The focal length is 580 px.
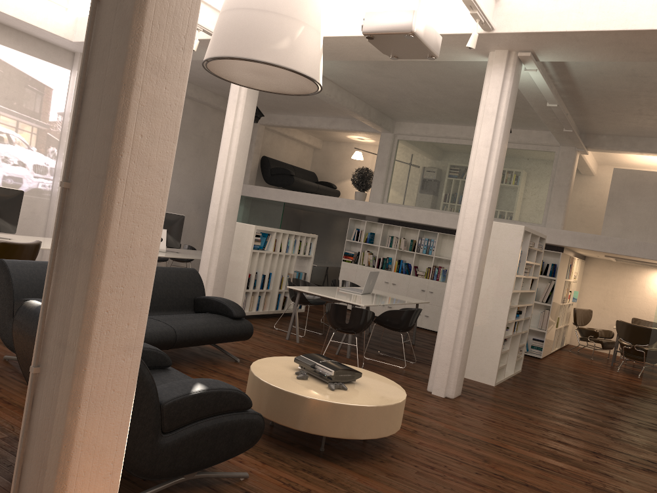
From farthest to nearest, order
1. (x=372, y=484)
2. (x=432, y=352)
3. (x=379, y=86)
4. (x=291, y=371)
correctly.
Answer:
(x=379, y=86)
(x=432, y=352)
(x=291, y=371)
(x=372, y=484)

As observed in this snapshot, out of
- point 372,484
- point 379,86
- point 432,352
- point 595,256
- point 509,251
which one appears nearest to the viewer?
point 372,484

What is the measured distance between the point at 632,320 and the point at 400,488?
1314 cm

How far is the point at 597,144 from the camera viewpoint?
44.1 ft

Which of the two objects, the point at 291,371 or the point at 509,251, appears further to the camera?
the point at 509,251

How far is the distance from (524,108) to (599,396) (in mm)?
5980

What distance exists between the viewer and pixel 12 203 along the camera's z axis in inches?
379

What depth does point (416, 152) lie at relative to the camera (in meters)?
15.9

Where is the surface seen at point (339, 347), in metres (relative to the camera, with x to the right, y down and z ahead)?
(0.19, 1.72, 9.89)

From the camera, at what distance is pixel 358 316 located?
28.8ft

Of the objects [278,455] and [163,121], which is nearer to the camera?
[163,121]

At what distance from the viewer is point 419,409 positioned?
7.51 m

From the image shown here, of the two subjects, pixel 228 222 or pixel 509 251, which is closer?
pixel 509 251

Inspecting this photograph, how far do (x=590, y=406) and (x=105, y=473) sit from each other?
849 cm

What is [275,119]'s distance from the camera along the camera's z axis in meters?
18.1

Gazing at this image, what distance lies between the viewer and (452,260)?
333 inches

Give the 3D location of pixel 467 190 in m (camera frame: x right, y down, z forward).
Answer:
(2.01, -0.81, 8.41)

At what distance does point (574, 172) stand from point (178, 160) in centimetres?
1038

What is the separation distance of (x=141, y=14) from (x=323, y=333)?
9220 mm

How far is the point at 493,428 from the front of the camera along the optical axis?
23.8 feet

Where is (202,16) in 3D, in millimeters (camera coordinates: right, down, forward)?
(-2092, -3823, 9656)

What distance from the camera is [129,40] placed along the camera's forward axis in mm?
2777

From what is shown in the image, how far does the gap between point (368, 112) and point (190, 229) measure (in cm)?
637
